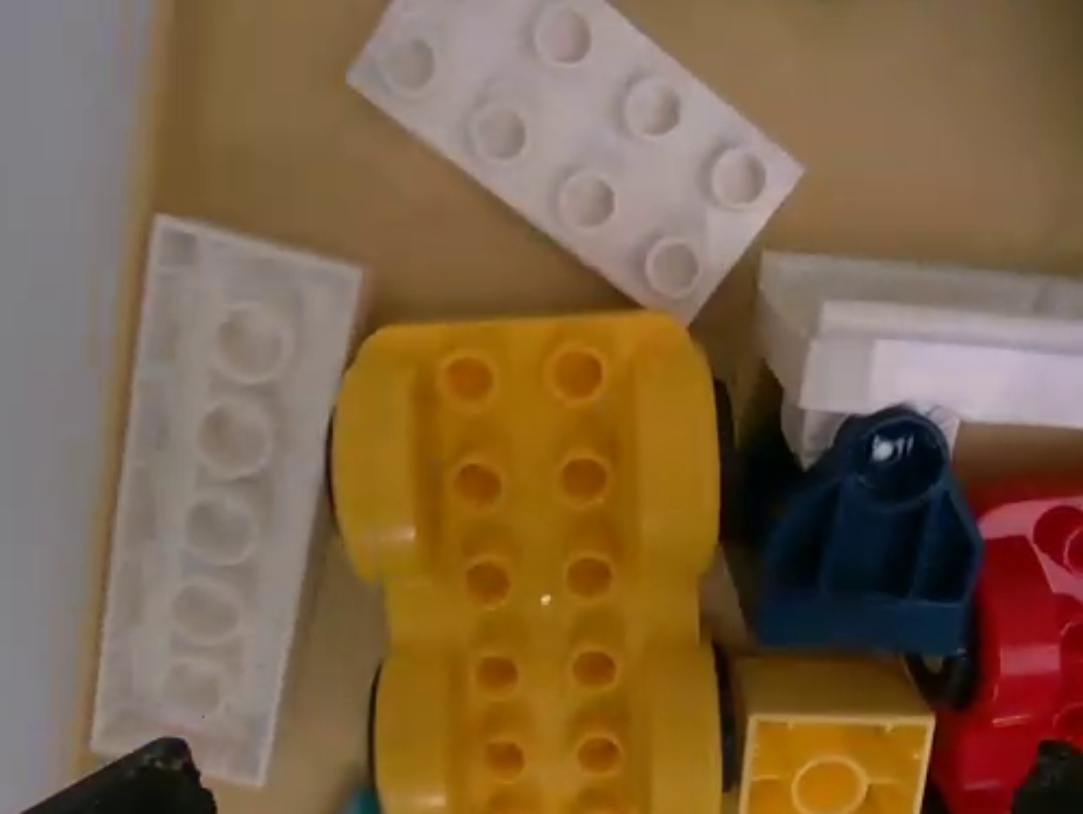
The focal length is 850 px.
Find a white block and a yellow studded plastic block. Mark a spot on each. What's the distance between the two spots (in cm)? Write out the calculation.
White block: pixel (494, 55), depth ≈ 13.2 cm
Yellow studded plastic block: pixel (529, 469), depth ≈ 13.6 cm
Gap in the image plane ≈ 6.5 cm
Depth gap = 13.6 - 13.2 = 0.4 cm
Distance = sqrt(gap in the image plane^2 + depth gap^2) = sqrt(6.5^2 + 0.4^2) = 6.5 cm
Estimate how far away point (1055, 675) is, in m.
0.136
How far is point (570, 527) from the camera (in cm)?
13.8
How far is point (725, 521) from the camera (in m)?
0.136
